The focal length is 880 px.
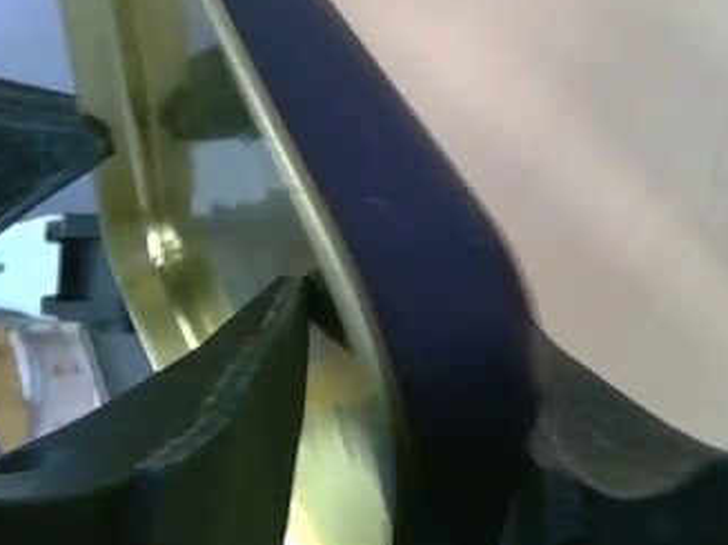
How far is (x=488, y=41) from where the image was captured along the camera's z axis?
46.1 centimetres

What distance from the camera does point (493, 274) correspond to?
9.0 centimetres

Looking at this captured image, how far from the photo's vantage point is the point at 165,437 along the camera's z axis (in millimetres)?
84

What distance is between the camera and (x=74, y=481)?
68mm

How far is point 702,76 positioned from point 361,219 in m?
0.30

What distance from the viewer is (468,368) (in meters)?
0.09

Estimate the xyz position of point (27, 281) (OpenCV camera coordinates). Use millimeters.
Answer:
(-202, 4, 547)

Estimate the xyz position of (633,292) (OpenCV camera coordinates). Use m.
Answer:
(0.118, 0.009, 0.382)

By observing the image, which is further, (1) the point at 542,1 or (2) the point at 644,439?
(1) the point at 542,1

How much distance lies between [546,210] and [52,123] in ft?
0.83

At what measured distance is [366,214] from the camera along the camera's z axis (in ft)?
0.30

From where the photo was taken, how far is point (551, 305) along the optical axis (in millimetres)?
423

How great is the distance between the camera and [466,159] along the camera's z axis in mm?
476

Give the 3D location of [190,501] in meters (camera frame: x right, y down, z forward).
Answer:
(-0.013, 0.018, 0.072)

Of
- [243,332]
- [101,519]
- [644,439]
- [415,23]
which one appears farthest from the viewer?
[415,23]

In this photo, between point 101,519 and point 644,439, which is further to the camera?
point 644,439

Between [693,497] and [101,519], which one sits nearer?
[693,497]

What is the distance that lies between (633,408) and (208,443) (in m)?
0.04

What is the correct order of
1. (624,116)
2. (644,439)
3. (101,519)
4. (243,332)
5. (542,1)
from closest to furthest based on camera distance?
(101,519) < (644,439) < (243,332) < (624,116) < (542,1)

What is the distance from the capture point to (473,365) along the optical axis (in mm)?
86

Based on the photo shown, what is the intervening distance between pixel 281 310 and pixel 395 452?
0.04m

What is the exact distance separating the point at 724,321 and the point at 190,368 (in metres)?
0.29

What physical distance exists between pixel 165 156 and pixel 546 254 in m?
0.23
